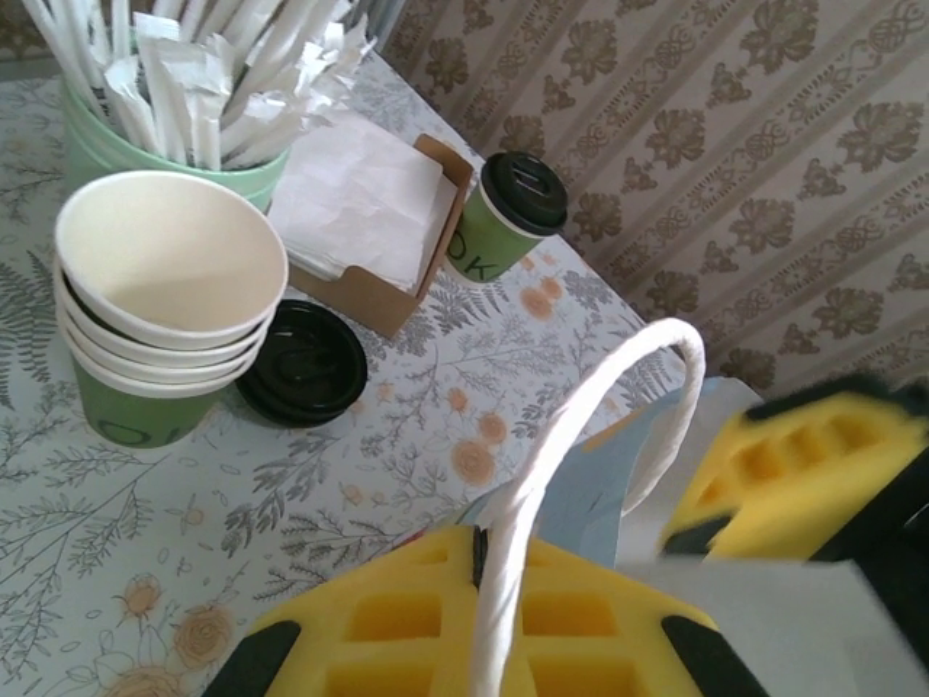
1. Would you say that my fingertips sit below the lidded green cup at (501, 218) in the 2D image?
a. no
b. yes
b.
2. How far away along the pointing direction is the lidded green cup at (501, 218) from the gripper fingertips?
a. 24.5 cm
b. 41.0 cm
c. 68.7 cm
b.
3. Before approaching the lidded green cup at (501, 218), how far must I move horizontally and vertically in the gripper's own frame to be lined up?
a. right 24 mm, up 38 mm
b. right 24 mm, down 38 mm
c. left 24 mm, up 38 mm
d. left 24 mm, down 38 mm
b.
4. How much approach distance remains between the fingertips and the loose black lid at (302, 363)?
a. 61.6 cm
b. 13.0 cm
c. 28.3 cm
c.
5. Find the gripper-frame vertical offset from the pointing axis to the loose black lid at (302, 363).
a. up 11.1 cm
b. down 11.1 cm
b.
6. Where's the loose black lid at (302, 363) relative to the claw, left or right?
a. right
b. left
b.
